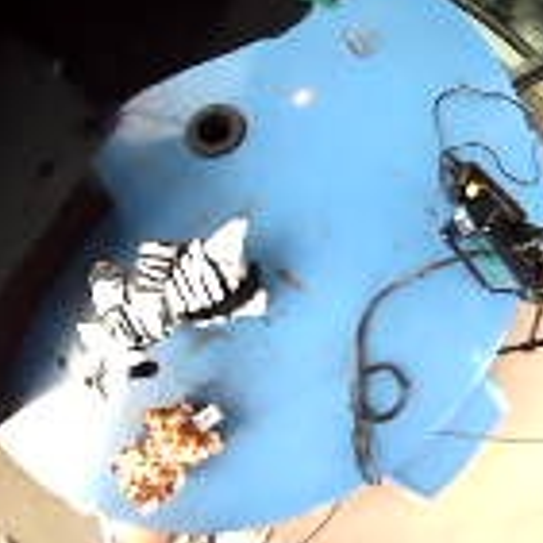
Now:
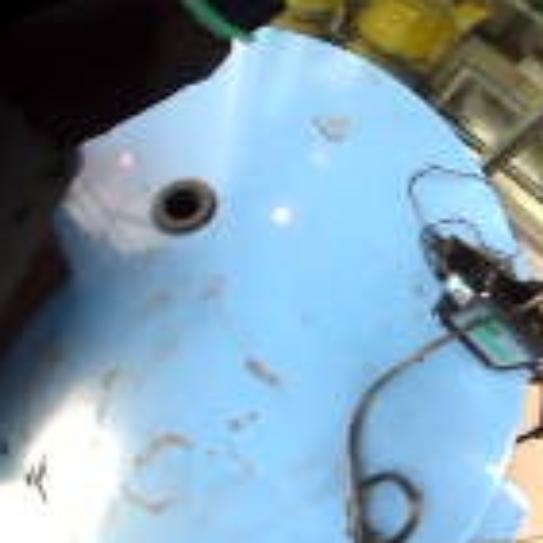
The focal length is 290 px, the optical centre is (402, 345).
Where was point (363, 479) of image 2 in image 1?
[365, 367]
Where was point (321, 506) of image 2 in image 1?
[329, 386]
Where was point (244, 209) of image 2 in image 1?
[274, 131]
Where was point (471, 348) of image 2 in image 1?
[471, 269]
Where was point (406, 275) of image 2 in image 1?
[422, 194]
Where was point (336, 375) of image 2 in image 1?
[350, 282]
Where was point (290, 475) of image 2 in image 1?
[308, 360]
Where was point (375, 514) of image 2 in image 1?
[372, 394]
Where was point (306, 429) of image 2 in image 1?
[322, 325]
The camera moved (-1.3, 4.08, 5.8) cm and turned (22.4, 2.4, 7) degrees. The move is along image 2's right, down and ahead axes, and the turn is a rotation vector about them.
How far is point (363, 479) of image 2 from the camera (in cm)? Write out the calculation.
Same point in image 1: (365, 367)
Lens distortion: too large to triangulate
Depth ~ 29.6 cm
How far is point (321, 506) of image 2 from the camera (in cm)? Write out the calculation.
Same point in image 1: (329, 386)
Lens distortion: too large to triangulate
Depth ~ 26.7 cm
